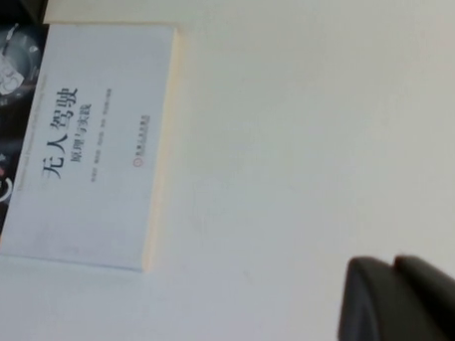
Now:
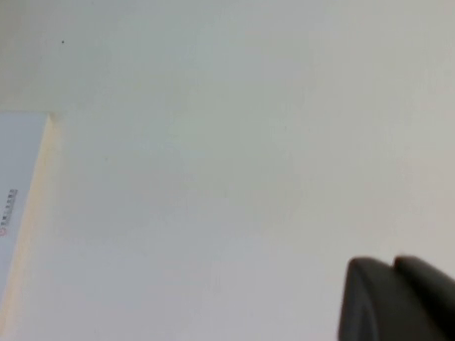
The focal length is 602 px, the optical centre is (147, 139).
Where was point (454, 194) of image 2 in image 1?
out of view
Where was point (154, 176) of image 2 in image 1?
[299, 99]
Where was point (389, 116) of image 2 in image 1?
out of view
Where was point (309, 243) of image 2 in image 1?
out of view
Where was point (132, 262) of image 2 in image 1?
[280, 198]
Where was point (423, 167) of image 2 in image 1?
out of view
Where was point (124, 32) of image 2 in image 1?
out of view
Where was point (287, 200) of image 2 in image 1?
out of view
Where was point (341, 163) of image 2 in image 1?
out of view
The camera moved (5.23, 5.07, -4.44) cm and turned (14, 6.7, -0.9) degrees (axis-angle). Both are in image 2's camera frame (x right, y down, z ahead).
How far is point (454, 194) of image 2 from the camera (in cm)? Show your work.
Match in image 1: out of view, so can't triangulate
Depth: about 45.1 cm
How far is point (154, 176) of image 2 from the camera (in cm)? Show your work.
Match in image 1: (299, 99)
Lens distortion: small
Corrected for the turn = (299, 99) rotated by (-14, -6.7, 0.9) degrees = (227, 249)
Shift in x = 227 - 154 = 73 px
Pixels from centre = 227 - 147 = 80 px
Depth = (focal length * move right - pixels from centre * move ahead) / shift = (602 * 5.23 - 80 * (-4.44)) / 73 = (3148.46 - (-355.2)) / 73 = 3503.66 / 73 = 48.0 cm
